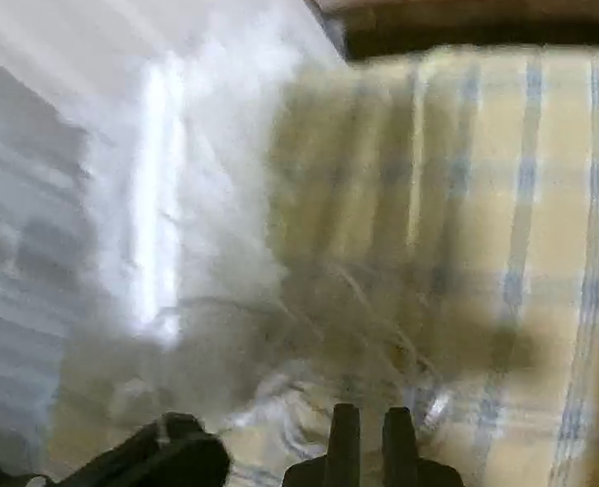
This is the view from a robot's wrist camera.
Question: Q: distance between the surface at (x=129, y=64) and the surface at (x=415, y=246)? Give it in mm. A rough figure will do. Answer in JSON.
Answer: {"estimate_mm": 258}

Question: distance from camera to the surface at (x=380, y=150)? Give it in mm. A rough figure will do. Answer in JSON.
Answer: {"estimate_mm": 226}

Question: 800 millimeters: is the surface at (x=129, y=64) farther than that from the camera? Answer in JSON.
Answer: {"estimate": false}

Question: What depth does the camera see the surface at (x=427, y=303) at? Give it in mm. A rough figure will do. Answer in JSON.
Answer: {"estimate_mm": 188}

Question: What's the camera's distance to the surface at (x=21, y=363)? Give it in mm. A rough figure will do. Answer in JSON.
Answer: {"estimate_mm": 479}

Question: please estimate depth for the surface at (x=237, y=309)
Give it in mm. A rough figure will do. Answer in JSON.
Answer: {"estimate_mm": 204}

